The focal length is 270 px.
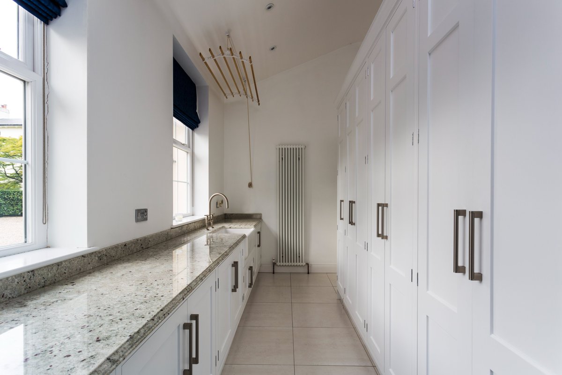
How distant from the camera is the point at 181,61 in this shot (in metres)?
2.79

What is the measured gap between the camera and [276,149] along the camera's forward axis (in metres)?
4.41

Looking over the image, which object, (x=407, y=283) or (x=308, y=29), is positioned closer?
(x=407, y=283)

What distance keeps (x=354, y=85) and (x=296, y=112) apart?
1973mm

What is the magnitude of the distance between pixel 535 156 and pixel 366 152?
58.7 inches

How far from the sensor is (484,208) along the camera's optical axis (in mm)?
805

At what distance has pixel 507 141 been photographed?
0.73m

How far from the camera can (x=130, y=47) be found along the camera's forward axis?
172 centimetres

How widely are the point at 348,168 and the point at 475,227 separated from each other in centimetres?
193

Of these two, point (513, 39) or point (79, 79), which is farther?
point (79, 79)

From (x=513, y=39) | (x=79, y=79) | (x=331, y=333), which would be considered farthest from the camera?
(x=331, y=333)

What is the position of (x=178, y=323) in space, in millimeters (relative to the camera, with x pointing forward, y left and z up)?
(1038, 402, -531)

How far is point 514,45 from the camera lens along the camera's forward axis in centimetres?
71

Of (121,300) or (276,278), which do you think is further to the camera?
(276,278)

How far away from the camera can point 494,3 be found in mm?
772

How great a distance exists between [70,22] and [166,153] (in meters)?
1.06

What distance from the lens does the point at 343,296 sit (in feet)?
9.78

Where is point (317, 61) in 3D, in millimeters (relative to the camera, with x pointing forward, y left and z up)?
(4438, -614, 2107)

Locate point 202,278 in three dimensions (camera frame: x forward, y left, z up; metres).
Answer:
(1.26, 0.37, -0.43)

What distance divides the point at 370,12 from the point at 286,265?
12.7 feet

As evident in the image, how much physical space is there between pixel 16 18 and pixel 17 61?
222 millimetres

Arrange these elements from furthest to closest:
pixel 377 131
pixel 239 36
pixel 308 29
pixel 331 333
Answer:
pixel 308 29 → pixel 239 36 → pixel 331 333 → pixel 377 131

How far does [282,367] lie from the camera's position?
6.42 feet
